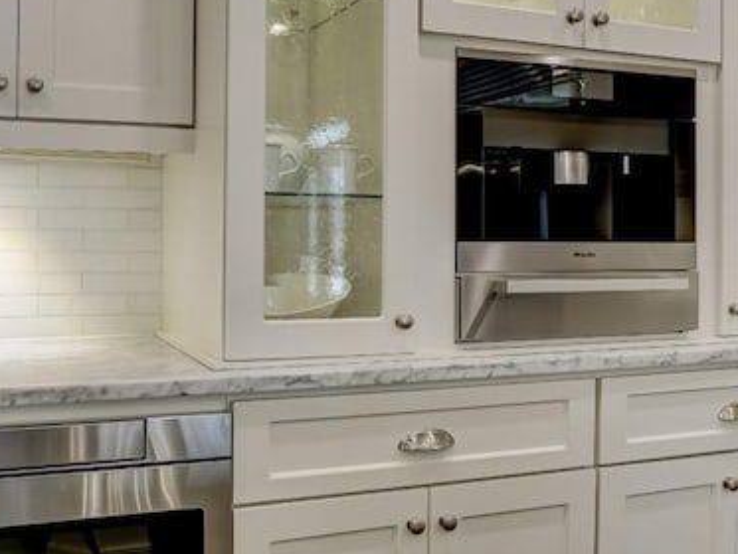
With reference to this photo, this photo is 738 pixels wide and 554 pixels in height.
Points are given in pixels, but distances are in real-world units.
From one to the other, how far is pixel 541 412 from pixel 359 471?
0.41 meters

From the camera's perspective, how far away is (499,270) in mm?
2126

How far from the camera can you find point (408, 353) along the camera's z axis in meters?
2.04

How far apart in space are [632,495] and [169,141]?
1.24 meters

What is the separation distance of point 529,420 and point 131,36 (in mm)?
1129

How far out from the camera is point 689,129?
2.31m

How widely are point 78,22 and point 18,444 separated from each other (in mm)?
857

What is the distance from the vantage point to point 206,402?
5.89ft

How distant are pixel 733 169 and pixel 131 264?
1.45 meters

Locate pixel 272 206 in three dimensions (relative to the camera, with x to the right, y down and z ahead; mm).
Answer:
(-189, -137, 1964)

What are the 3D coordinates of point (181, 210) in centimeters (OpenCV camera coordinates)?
(-41, -15, 222)

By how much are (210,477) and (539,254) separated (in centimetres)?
86

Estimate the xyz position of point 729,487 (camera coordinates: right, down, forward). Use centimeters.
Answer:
(82, 48, 221)

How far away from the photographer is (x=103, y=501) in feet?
5.68

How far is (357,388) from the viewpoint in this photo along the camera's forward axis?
6.19ft

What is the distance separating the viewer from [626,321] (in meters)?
2.23

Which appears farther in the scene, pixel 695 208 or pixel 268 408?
pixel 695 208

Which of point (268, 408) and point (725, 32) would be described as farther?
point (725, 32)

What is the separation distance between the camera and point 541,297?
2141mm

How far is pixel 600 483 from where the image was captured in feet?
6.85
